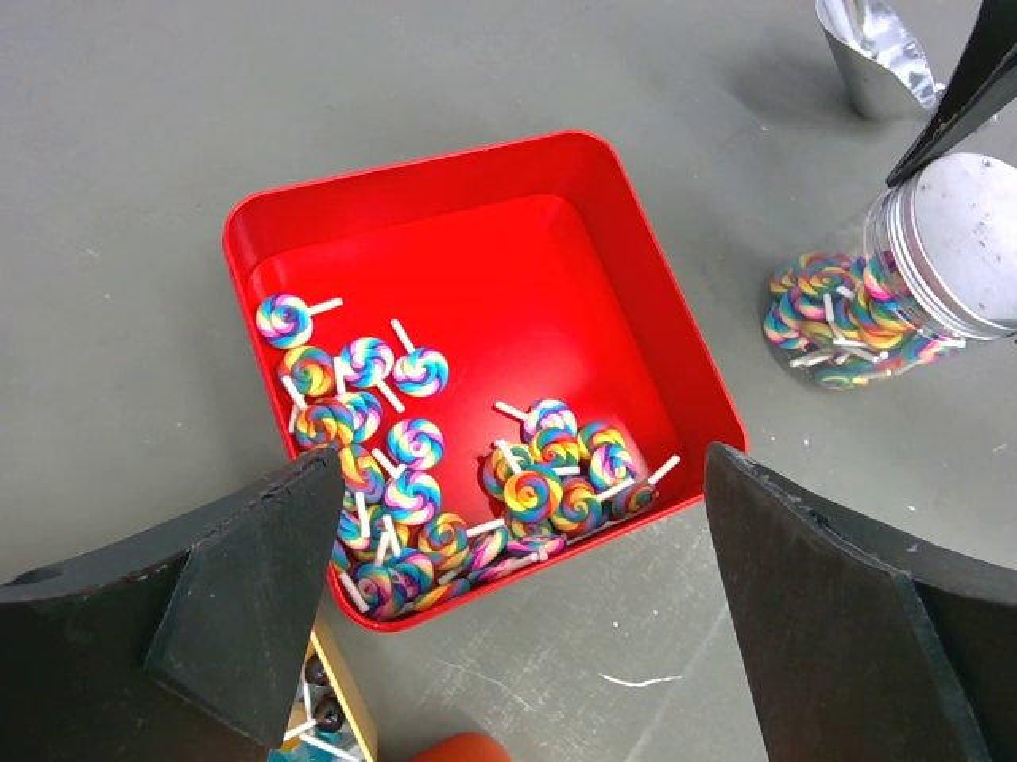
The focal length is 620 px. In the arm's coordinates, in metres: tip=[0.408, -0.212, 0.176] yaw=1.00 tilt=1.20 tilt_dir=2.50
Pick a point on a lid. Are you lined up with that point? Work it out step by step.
Lid: pixel (958, 221)
Where the gripper would land, going straight down: (467, 522)
Offset right in the picture ≈ 0.195 m
Offset up in the picture ≈ 0.118 m
Picture right, in the arm's axes = (cos(yaw), sin(yaw)) = (cos(1.00), sin(1.00)) = (0.540, 0.841)
Picture up, in the arm's axes = (-sin(yaw), cos(yaw)) = (-0.841, 0.540)
Move = offset right × picture right + offset up × picture up = 0.195 × (0.540, 0.841) + 0.118 × (-0.841, 0.540) = (0.006, 0.228) m
Goal = tip + move = (0.408, -0.212) + (0.006, 0.228) = (0.414, 0.016) m
Distance to move = √(0.006² + 0.228²) = 0.228 m
Lined up (within 0.02 m)? 0.228 ≥ 0.02, so no
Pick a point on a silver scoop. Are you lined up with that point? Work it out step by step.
Silver scoop: pixel (881, 59)
Where the gripper would land, going straight down: (467, 522)
Offset right in the picture ≈ 0.250 m
Offset up in the picture ≈ 0.288 m
Picture right, in the arm's axes = (cos(yaw), sin(yaw)) = (cos(1.00), sin(1.00)) = (0.540, 0.841)
Picture up, in the arm's axes = (-sin(yaw), cos(yaw)) = (-0.841, 0.540)
Move = offset right × picture right + offset up × picture up = 0.250 × (0.540, 0.841) + 0.288 × (-0.841, 0.540) = (-0.107, 0.366) m
Goal = tip + move = (0.408, -0.212) + (-0.107, 0.366) = (0.301, 0.154) m
Distance to move = √((-0.107)² + 0.366²) = 0.381 m
Lined up (within 0.02 m)? 0.381 ≥ 0.02, so no
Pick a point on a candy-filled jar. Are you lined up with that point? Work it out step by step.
Candy-filled jar: pixel (909, 286)
Where the gripper would land, going straight down: (467, 522)
Offset right in the picture ≈ 0.179 m
Offset up in the picture ≈ 0.093 m
Picture right, in the arm's axes = (cos(yaw), sin(yaw)) = (cos(1.00), sin(1.00)) = (0.540, 0.841)
Picture up, in the arm's axes = (-sin(yaw), cos(yaw)) = (-0.841, 0.540)
Move = offset right × picture right + offset up × picture up = 0.179 × (0.540, 0.841) + 0.093 × (-0.841, 0.540) = (0.018, 0.201) m
Goal = tip + move = (0.408, -0.212) + (0.018, 0.201) = (0.426, -0.011) m
Distance to move = √(0.018² + 0.201²) = 0.202 m
Lined up (within 0.02 m)? 0.202 ≥ 0.02, so no
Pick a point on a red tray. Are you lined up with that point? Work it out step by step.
Red tray: pixel (514, 254)
Where the gripper would land, going straight down: (467, 522)
Offset right in the picture ≈ 0.022 m
Offset up in the picture ≈ 0.142 m
Picture right, in the arm's axes = (cos(yaw), sin(yaw)) = (cos(1.00), sin(1.00)) = (0.540, 0.841)
Picture up, in the arm's axes = (-sin(yaw), cos(yaw)) = (-0.841, 0.540)
Move = offset right × picture right + offset up × picture up = 0.022 × (0.540, 0.841) + 0.142 × (-0.841, 0.540) = (-0.108, 0.095) m
Goal = tip + move = (0.408, -0.212) + (-0.108, 0.095) = (0.300, -0.117) m
Distance to move = √((-0.108)² + 0.095²) = 0.144 m
Lined up (within 0.02 m)? 0.144 ≥ 0.02, so no
